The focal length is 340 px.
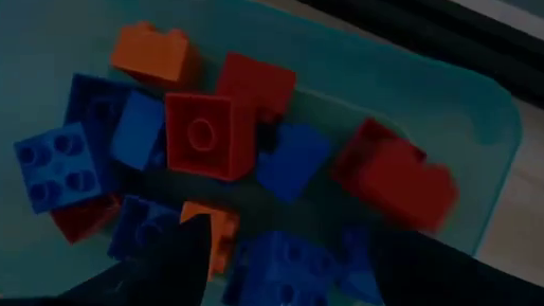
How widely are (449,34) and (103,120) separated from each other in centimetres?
16.8

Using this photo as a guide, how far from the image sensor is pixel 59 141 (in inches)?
5.55

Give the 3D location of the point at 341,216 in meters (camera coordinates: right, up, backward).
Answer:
(0.034, -0.031, -0.168)

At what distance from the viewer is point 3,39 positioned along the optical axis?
0.187 m

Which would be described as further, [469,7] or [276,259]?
[469,7]

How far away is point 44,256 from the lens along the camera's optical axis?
0.575 ft

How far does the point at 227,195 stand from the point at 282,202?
2.8 cm

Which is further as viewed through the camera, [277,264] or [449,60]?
[449,60]

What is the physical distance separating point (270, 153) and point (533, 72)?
133 millimetres

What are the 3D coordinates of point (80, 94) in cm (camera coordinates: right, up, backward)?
(-8.7, 2.6, -15.4)

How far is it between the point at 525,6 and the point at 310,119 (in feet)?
0.391

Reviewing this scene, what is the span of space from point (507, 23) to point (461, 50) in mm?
24

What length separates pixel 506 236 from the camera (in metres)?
0.174

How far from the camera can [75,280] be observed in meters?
0.172

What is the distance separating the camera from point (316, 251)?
0.143m

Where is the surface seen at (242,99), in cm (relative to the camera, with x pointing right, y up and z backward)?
(-1.2, 2.1, -13.6)

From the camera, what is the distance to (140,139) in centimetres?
14.7

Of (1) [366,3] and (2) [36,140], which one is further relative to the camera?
(1) [366,3]

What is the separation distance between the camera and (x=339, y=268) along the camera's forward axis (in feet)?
0.473

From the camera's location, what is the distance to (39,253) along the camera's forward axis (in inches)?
6.92
